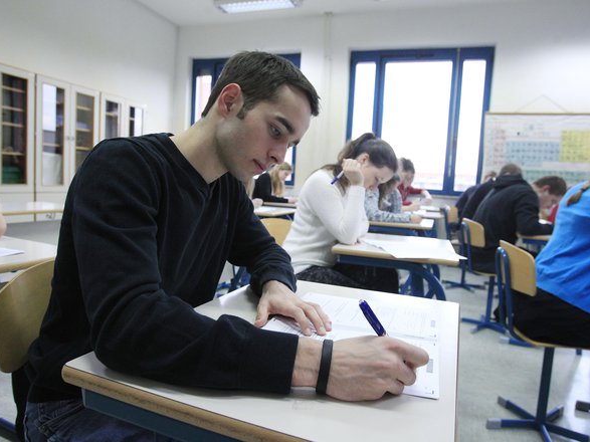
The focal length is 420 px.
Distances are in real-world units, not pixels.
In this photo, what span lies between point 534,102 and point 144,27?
5635mm

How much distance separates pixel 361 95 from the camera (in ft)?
21.1

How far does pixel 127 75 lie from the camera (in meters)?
5.97

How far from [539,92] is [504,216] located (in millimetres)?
3156

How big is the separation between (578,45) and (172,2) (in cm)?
551

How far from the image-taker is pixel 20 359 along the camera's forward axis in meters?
0.90

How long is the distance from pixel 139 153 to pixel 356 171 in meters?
1.35

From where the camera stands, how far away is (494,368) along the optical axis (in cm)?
243

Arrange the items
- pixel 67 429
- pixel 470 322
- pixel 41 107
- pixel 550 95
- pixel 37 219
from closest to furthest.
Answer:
pixel 67 429
pixel 470 322
pixel 37 219
pixel 41 107
pixel 550 95

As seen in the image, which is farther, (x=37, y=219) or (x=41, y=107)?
(x=41, y=107)

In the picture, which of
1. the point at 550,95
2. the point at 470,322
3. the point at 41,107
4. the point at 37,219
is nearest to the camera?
the point at 470,322

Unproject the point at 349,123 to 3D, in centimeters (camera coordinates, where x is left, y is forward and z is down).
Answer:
(-83, 643, -150)

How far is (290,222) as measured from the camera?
237cm

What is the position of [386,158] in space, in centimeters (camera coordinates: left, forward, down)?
(-49, 226, -34)

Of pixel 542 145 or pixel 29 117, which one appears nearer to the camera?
pixel 29 117

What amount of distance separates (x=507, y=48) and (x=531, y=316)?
5075 millimetres

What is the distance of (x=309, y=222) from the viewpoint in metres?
2.05

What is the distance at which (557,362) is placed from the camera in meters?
2.58

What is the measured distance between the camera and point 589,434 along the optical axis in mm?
1784

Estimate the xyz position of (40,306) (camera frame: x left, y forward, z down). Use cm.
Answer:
(58, 96, 20)

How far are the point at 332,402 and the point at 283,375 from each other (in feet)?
0.25

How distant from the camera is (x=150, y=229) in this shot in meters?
0.70

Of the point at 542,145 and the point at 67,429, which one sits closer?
the point at 67,429
